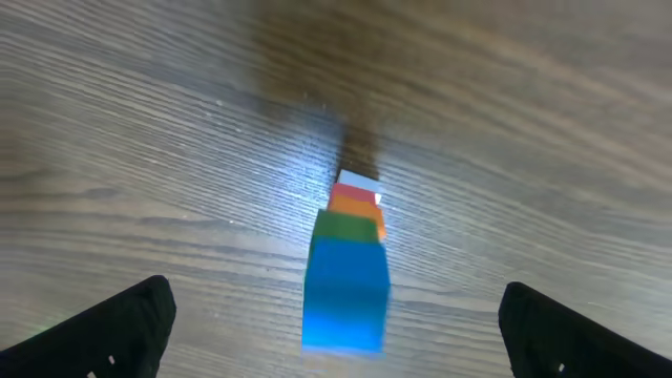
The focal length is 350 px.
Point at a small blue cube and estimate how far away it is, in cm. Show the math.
Location: (347, 285)
Edge pixels: (304, 292), (387, 300)
Size in pixels = sqrt((387 - 304)**2 + (300 - 292)**2) = 83 px
Physical size ~ 2.7 cm
Distance from the camera = focal length * physical size / size in pixels = 350 * 2.7 / 83 = 11.4 cm
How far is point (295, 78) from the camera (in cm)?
20.4
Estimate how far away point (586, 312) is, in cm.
24.6
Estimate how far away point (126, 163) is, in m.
0.23
